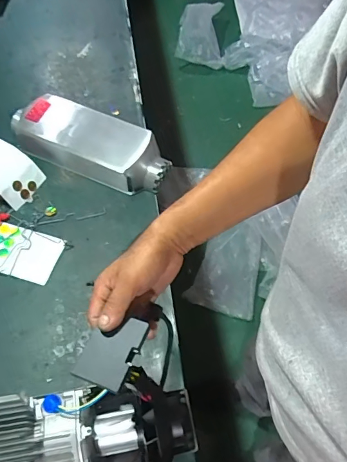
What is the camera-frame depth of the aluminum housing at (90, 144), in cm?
91.2
